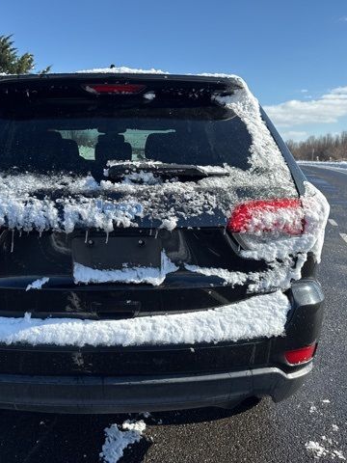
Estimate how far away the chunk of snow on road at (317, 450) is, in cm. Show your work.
Edges: (307, 441), (325, 457)
Physical span ≈ 12.1 cm
Apparent span = sqrt((325 - 307)^2 + (457 - 441)^2) = 24 px
Focal length ≈ 440 px
Distance from the camera = focal length * physical span / apparent span = 440 * 12.1 / 24 = 221.8 cm
